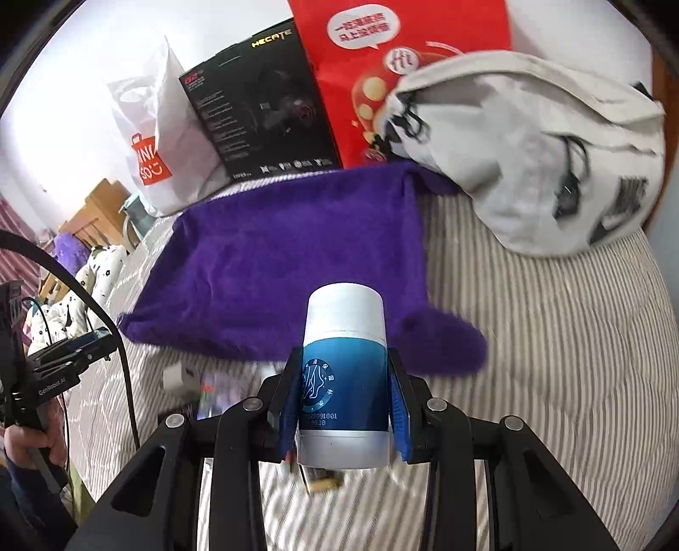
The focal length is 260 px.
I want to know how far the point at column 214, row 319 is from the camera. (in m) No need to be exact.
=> 0.25
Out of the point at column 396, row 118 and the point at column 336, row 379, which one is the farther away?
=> point at column 396, row 118
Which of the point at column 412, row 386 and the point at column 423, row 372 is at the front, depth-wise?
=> point at column 412, row 386
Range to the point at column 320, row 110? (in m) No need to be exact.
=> 0.28
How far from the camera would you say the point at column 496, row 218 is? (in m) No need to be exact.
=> 0.20
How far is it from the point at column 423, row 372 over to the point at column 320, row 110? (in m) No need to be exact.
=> 0.32
